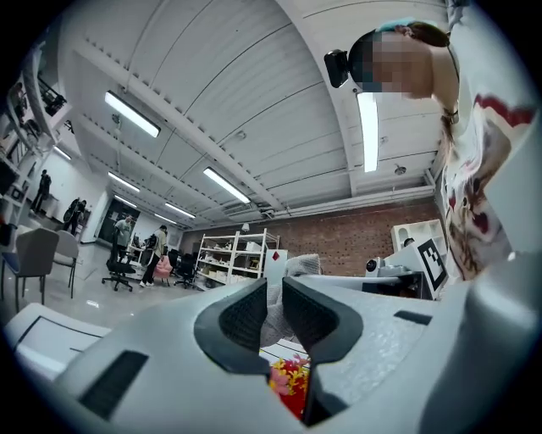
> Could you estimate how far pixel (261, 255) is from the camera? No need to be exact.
2.8 m.
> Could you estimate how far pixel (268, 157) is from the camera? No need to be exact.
2.3 m.
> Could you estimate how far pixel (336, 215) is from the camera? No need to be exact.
2.9 m.
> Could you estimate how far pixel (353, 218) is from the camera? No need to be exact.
2.7 m.
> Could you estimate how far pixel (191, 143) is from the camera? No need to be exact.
2.0 m.
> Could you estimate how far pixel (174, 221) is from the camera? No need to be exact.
4.8 m.
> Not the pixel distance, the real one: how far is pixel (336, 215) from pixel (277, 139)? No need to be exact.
2.2 m.
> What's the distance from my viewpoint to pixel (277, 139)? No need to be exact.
1.9 m.
